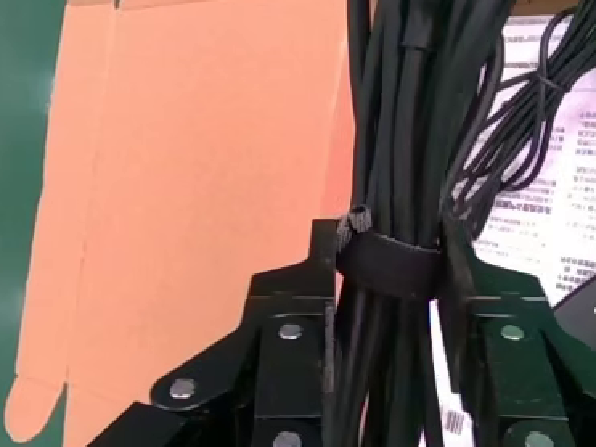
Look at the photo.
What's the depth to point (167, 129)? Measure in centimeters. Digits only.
37.8
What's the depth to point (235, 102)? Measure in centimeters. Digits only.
34.2
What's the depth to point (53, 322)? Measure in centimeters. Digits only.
44.8
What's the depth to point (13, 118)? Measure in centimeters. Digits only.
52.7
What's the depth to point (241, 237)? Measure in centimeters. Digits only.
33.4
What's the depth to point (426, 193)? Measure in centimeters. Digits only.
14.9
